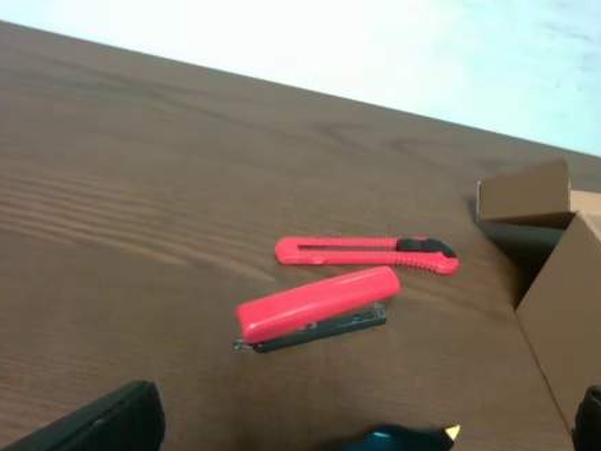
Prompt: how far is it the red cutter at <420, 253> to the red stapler at <297, 317>
Response: 13.3 centimeters

Prompt: Tell me the actual length of the red stapler at <297, 317>.
Response: 9.9 centimeters

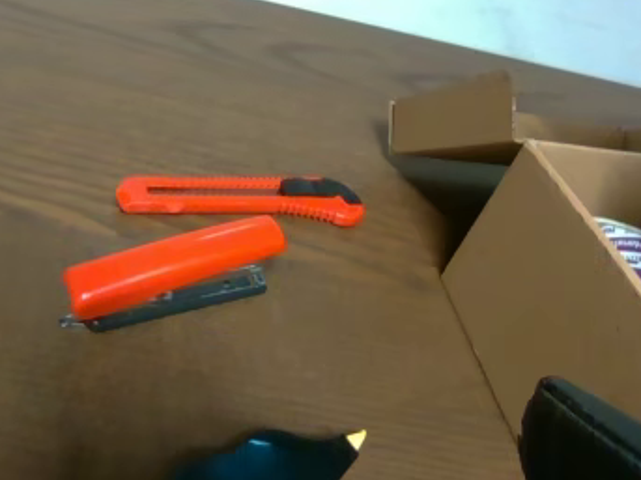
Prompt: how far is it the red cutter at <313, 198> to the red stapler at <187, 273>
Response: 11.6 centimeters

